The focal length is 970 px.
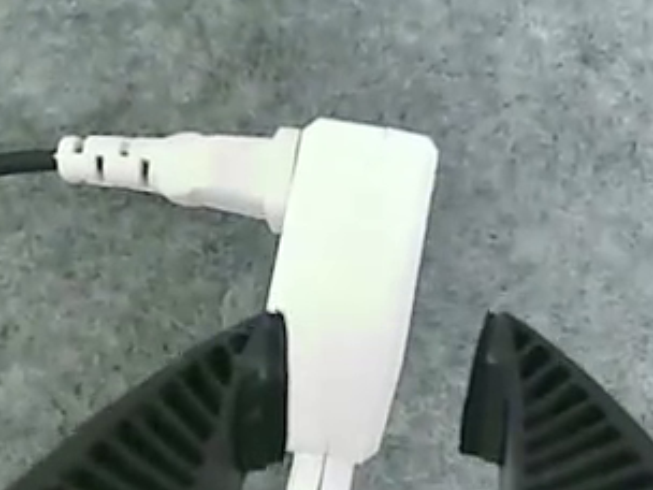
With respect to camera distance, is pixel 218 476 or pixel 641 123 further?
pixel 641 123

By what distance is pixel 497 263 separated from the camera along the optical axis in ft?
0.592

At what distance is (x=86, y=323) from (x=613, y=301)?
95 millimetres

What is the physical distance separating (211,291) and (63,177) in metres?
0.031

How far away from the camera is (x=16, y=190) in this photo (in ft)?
0.540

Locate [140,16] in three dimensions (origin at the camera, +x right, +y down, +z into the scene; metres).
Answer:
(-0.034, -0.041, 0.174)

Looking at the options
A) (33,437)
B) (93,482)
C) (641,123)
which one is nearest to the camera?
(93,482)

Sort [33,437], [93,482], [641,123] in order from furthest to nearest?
[641,123], [33,437], [93,482]

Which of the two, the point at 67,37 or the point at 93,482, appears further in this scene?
the point at 67,37

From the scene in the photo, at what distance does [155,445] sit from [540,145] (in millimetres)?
106

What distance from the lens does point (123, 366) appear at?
0.163m

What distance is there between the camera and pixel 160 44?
0.174 meters

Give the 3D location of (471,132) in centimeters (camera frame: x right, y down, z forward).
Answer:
(2.7, -2.1, 18.2)

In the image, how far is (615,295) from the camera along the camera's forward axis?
183mm

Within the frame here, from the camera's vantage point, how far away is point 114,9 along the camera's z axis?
0.570ft

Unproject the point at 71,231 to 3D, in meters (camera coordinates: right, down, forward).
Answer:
(-0.043, -0.002, 0.164)

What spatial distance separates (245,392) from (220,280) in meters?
0.050

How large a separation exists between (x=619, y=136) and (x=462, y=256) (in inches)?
1.55

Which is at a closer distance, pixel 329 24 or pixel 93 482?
pixel 93 482

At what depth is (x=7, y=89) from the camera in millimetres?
169

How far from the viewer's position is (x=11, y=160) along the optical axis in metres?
0.165

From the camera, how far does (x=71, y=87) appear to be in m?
0.171

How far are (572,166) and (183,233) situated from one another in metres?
0.074
